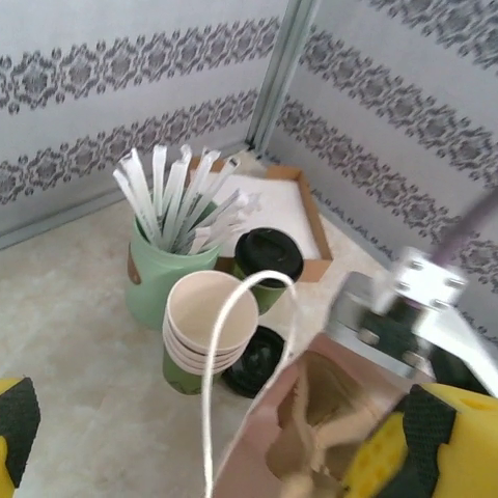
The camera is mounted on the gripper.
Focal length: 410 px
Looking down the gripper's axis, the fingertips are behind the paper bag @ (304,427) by 90 mm.
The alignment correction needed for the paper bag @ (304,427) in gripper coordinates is 46 mm right and 113 mm down.
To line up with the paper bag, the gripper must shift right.
